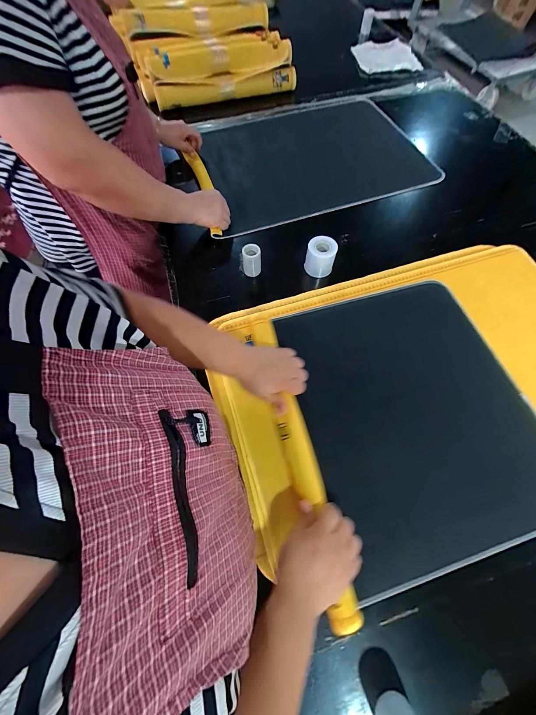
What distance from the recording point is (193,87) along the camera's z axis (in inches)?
35.74

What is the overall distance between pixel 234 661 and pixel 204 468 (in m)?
0.144

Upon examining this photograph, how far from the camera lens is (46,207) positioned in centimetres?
54.5

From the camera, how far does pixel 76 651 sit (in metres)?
0.132

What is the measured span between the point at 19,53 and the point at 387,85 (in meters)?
1.185

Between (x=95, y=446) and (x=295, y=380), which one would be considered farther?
(x=295, y=380)

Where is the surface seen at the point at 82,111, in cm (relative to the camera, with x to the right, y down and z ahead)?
(-31.0, -41.1, 43.7)

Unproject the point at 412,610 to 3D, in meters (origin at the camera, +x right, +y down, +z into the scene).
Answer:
(0.216, 0.378, 0.390)

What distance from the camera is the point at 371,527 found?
1.511 ft

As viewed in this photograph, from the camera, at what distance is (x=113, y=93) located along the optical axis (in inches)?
17.88

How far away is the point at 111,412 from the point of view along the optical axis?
0.203 m

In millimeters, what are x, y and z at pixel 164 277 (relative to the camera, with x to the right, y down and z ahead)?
(-336, -260, 849)

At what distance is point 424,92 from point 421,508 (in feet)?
4.707

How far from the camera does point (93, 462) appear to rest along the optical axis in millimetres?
175

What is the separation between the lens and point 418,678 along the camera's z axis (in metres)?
0.362

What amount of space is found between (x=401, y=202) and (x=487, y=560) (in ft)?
2.721

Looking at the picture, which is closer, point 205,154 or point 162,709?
point 162,709

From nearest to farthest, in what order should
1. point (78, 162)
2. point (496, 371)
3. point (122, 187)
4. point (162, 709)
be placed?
point (162, 709) < point (78, 162) < point (122, 187) < point (496, 371)

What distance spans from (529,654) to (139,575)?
0.580 meters

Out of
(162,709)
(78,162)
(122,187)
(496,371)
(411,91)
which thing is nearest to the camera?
(162,709)

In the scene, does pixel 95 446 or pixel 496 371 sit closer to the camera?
pixel 95 446

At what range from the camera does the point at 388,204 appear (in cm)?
74.0

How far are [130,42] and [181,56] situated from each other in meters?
0.174
